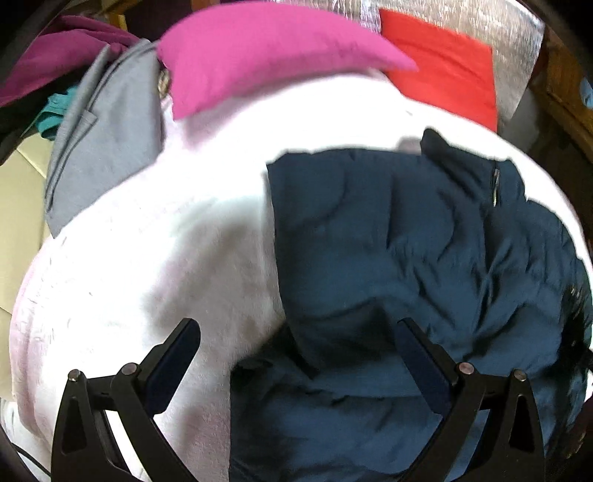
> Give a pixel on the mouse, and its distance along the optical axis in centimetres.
Not in the image
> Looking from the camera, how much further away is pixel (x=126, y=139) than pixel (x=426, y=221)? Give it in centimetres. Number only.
7.9
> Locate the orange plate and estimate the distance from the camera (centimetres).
Not visible
